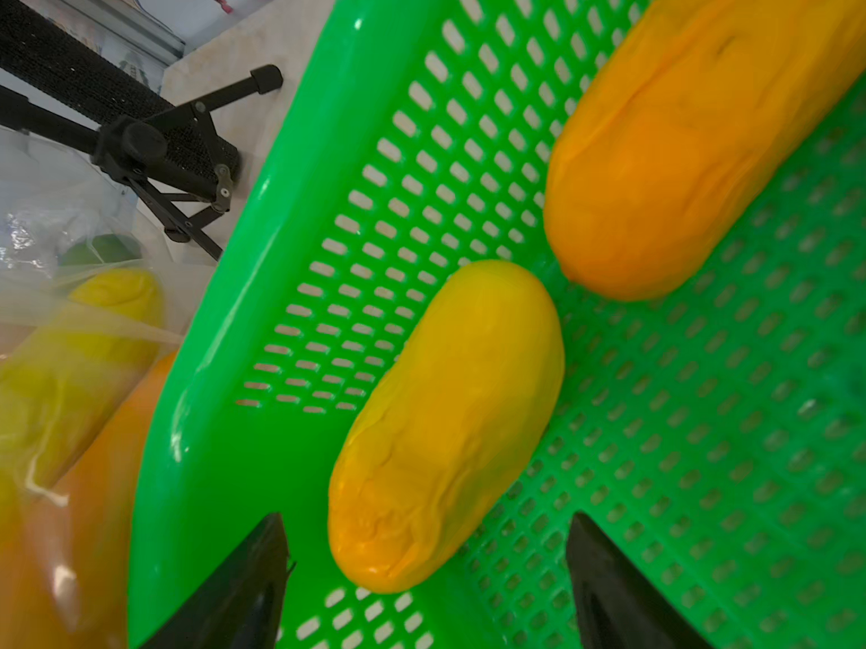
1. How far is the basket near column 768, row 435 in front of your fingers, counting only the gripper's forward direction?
0.023m
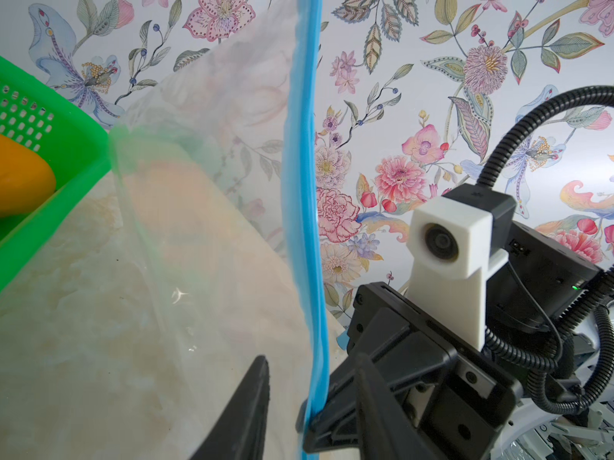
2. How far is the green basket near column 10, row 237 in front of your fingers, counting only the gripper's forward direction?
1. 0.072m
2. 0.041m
1. 0.072m
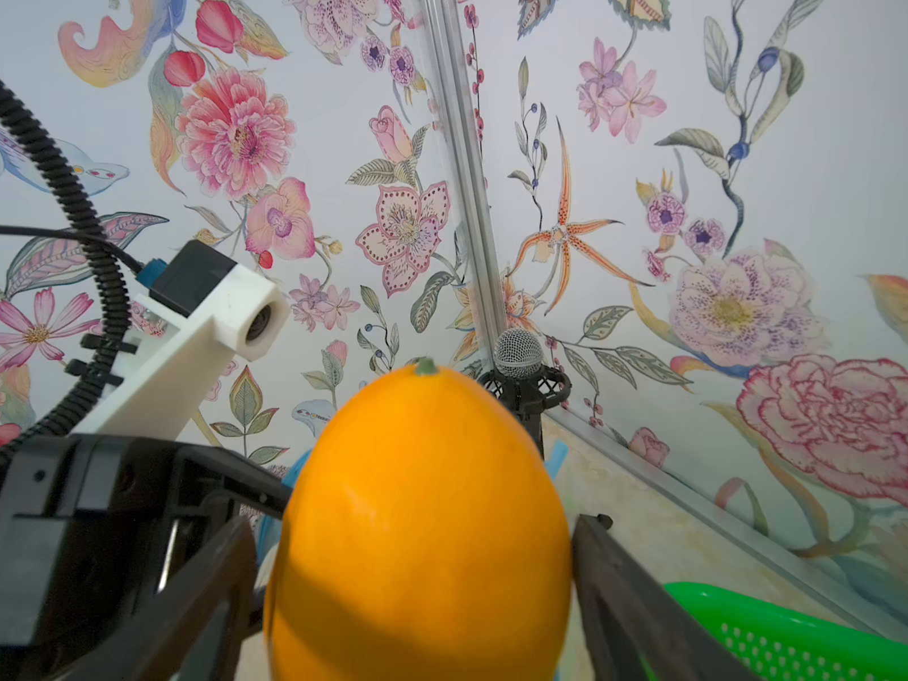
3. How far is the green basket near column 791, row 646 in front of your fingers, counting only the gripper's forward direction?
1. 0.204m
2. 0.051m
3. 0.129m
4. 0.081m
4. 0.081m
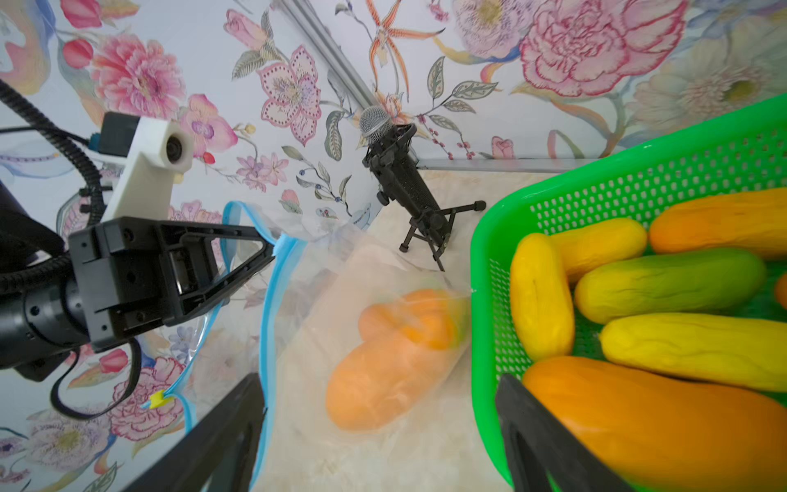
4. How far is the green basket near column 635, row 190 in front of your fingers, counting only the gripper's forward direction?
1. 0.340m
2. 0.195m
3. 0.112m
2. 0.195m
